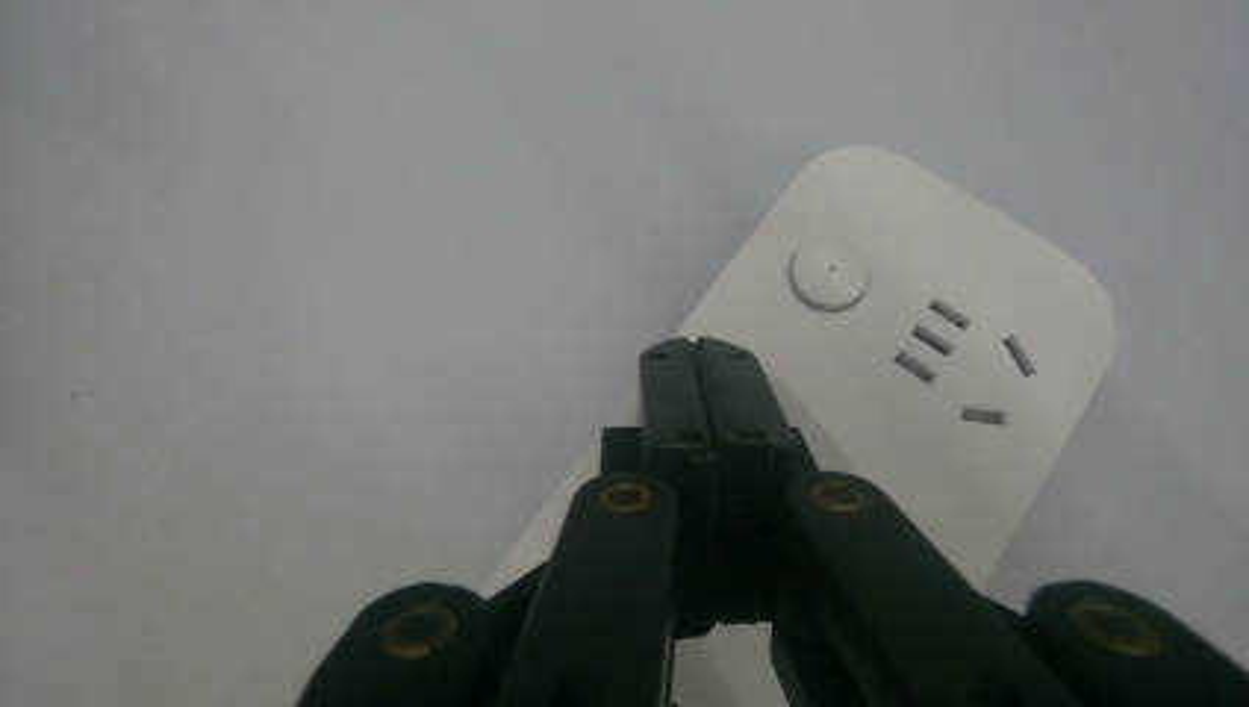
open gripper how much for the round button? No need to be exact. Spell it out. Fourteen millimetres.
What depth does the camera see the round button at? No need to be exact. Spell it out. One hundred twenty millimetres.
